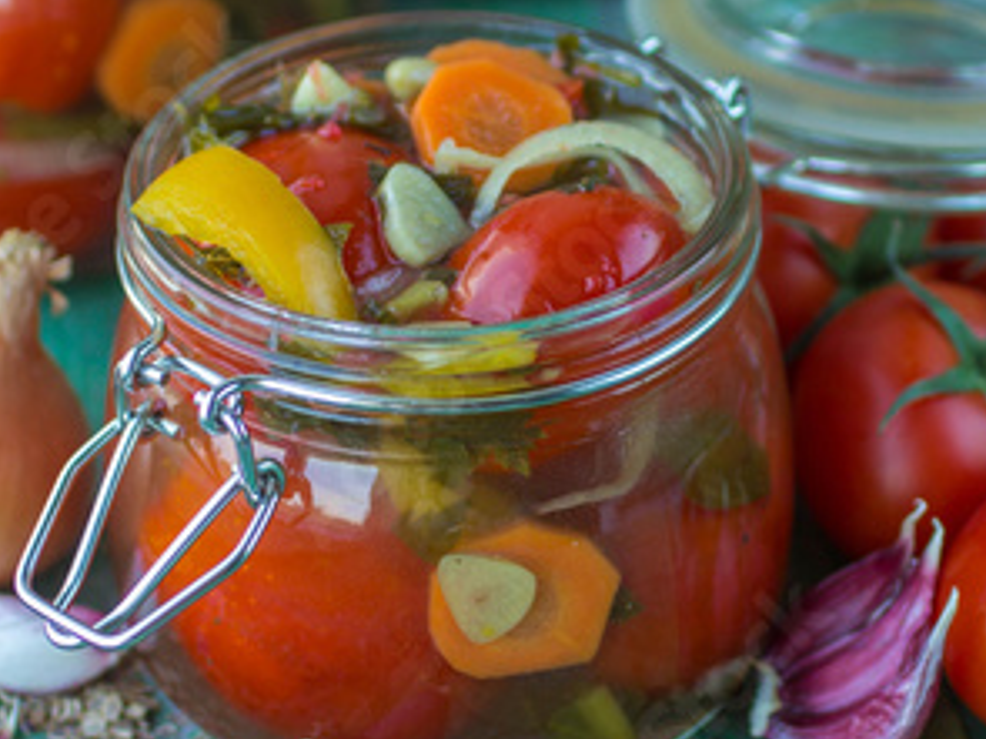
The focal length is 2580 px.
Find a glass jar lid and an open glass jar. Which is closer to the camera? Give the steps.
Glass jar lid: at (920, 51), depth ≈ 52.3 cm
Open glass jar: at (446, 469), depth ≈ 38.4 cm
Comparison: 38.4 < 52.3
Answer: open glass jar
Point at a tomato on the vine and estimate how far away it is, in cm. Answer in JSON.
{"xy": [927, 429], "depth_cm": 43.6}
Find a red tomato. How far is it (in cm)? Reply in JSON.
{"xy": [315, 626], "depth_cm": 39.3}
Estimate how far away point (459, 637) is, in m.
0.387
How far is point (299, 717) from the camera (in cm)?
40.4
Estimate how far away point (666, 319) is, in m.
0.389
